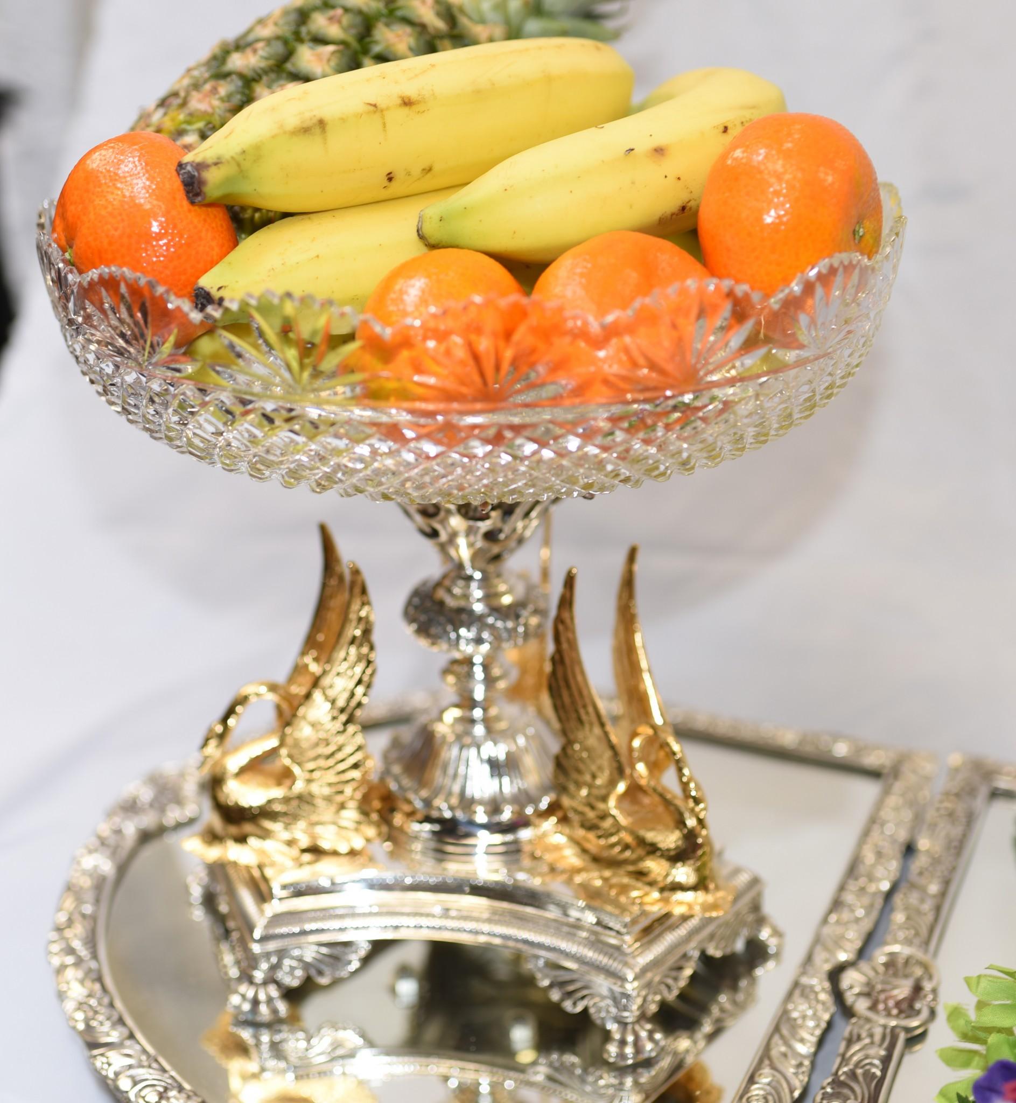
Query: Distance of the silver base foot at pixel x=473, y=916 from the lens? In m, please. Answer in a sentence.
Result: It's about 0.795 m away.
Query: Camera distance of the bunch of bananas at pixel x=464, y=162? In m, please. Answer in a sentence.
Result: It's roughly 0.746 m from the lens.
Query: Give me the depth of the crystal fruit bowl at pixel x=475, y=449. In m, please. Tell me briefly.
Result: Roughly 0.673 m from the viewpoint.
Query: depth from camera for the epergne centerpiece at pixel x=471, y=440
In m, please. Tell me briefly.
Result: Roughly 0.669 m.
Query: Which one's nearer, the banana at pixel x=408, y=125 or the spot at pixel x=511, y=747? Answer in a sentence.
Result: That's the banana at pixel x=408, y=125.
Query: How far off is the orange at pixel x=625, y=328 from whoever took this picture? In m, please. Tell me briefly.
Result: 0.649 m or so.
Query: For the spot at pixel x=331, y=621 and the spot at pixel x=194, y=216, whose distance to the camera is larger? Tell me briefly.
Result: Looks like the spot at pixel x=331, y=621.
